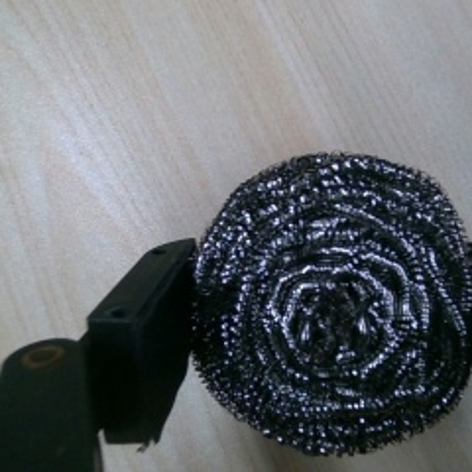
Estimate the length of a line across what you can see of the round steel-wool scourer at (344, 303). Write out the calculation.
True span ≈ 4.8 cm
Edges: (197, 303), (471, 303)
Span in pixels = 471 - 197 = 274 px
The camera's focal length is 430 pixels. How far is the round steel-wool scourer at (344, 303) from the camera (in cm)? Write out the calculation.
Distance = focal length · true span / span in pixels = 430 · 4.8 / 274 = 7.5 cm
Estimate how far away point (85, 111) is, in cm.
11.9
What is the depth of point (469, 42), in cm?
11.6
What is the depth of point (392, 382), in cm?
7.3
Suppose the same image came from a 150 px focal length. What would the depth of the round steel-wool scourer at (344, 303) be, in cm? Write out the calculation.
Distance = focal length · true span / span in pixels = 150 · 4.8 / 274 = 2.6 cm
